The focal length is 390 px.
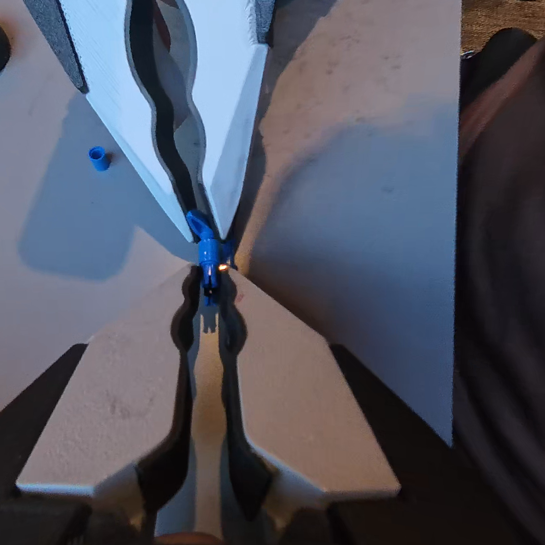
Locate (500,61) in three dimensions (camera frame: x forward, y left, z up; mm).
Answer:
(278, -134, 126)

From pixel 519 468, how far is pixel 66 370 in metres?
0.204

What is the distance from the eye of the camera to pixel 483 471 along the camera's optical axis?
20.3 cm

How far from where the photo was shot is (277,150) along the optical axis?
0.188m

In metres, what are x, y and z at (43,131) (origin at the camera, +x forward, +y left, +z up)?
(0.177, 0.111, 0.067)

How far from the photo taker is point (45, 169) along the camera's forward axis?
17.0 cm

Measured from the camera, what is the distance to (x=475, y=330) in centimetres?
20.0

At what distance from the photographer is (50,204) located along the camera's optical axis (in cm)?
16.4

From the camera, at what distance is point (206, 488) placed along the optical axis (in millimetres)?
131

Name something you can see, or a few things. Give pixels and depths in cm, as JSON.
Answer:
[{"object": "table", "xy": [350, 171], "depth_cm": 18.8}]

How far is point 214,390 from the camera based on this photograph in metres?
0.144

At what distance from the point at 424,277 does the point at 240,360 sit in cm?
10.9

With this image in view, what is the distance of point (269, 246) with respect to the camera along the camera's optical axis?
16.9cm
